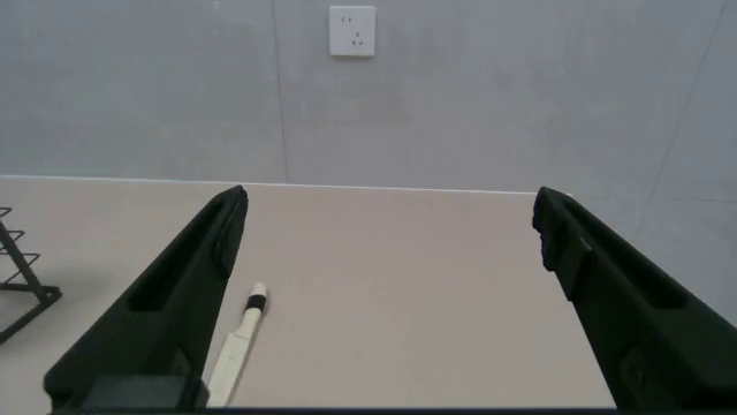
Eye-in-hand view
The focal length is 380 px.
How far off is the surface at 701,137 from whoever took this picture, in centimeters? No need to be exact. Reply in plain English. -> The surface at 701,137 lies at roughly 72 centimeters from the camera.
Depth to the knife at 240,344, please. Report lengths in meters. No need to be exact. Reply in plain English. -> From the viewpoint of this photo, the knife at 240,344 is 0.43 meters away.
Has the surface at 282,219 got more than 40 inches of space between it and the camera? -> No.
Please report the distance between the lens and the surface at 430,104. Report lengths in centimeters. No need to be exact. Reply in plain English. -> Along the camera's viewing axis, the surface at 430,104 is 74 centimeters out.
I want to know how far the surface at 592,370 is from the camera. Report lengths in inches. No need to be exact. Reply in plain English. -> The distance from the camera to the surface at 592,370 is 16 inches.
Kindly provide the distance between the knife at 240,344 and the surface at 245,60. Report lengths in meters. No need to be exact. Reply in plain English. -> The surface at 245,60 lies at a distance from the knife at 240,344 of about 0.54 meters.
